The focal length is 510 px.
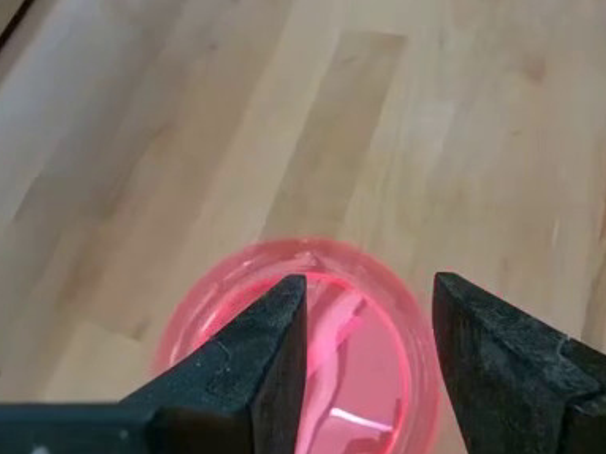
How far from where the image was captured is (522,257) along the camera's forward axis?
27.4 cm

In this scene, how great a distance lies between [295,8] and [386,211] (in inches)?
7.18

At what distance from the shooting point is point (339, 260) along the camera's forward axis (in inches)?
11.77

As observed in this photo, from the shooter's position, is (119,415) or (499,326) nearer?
(119,415)

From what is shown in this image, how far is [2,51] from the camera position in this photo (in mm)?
444

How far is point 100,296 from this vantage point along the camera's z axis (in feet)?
1.083

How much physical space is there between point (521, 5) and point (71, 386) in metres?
0.375

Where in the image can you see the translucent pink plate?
(306, 383)

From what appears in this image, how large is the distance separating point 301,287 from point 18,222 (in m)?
0.337

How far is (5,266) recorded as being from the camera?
1.172 feet

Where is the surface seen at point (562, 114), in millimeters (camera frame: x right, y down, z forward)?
(156, -67, 298)

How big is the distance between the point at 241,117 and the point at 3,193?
0.186 metres

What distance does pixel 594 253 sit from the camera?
26.5 centimetres

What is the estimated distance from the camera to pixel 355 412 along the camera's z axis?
0.265 metres

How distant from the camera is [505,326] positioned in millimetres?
78

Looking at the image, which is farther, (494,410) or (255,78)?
(255,78)

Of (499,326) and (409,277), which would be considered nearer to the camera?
(499,326)

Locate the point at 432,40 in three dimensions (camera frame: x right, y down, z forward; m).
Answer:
(0.088, -0.127, 0.341)
